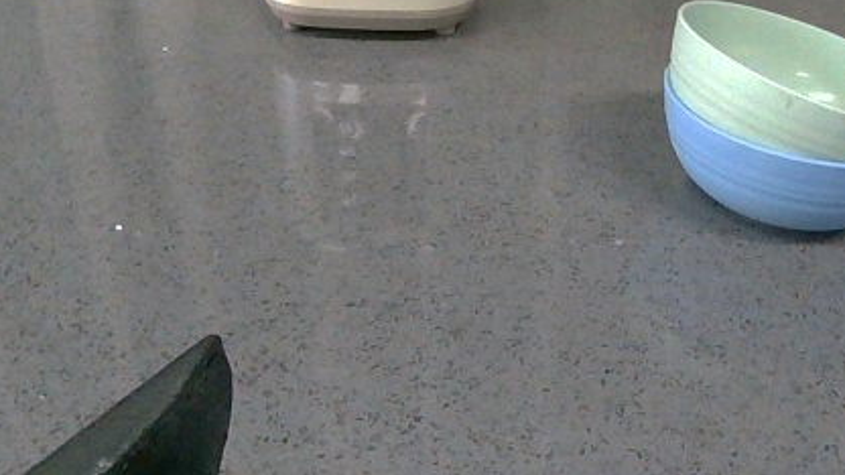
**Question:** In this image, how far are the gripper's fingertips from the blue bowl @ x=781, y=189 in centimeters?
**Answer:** 27.6 cm.

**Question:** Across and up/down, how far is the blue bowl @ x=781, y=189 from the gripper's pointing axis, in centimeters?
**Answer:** Right 12.0 cm and down 10.3 cm.

